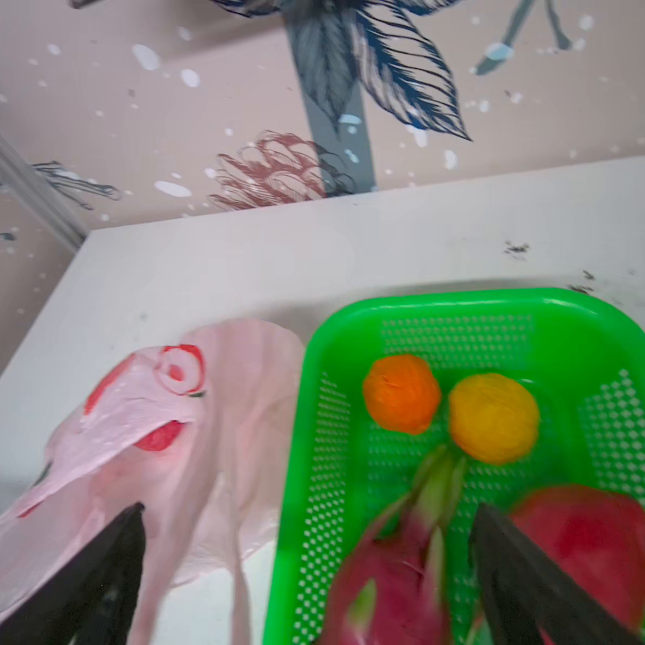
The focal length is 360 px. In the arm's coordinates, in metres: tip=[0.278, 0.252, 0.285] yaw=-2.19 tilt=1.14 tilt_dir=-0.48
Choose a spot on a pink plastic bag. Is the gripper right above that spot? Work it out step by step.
Pink plastic bag: pixel (159, 425)
Going straight down, the gripper lands at: (390, 574)
Offset right in the image ≈ -0.157 m
Offset up in the image ≈ 0.092 m
Image right, in the arm's axes = (cos(yaw), sin(yaw)) = (cos(-2.19), sin(-2.19)) = (-0.580, -0.814)
Image up, in the arm's axes = (-sin(yaw), cos(yaw)) = (0.814, -0.580)
Move = offset right × image right + offset up × image up = -0.157 × (-0.580, -0.814) + 0.092 × (0.814, -0.580) = (0.166, 0.074) m
Goal = tip + move = (0.278, 0.252) + (0.166, 0.074) = (0.444, 0.326) m
Distance to move = √(0.166² + 0.074²) = 0.182 m
Lined up (within 0.02 m)? 0.182 ≥ 0.02, so no
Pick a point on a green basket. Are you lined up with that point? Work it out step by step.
Green basket: pixel (493, 301)
Going straight down, the gripper lands at: (390, 574)
Offset right in the image ≈ 0.116 m
Offset up in the image ≈ 0.181 m
Image right, in the arm's axes = (cos(yaw), sin(yaw)) = (cos(-2.19), sin(-2.19)) = (-0.580, -0.814)
Image up, in the arm's axes = (-sin(yaw), cos(yaw)) = (0.814, -0.580)
Move = offset right × image right + offset up × image up = 0.116 × (-0.580, -0.814) + 0.181 × (0.814, -0.580) = (0.080, -0.199) m
Goal = tip + move = (0.278, 0.252) + (0.080, -0.199) = (0.358, 0.053) m
Distance to move = √(0.080² + (-0.199)²) = 0.214 m
Lined up (within 0.02 m)? 0.214 ≥ 0.02, so no
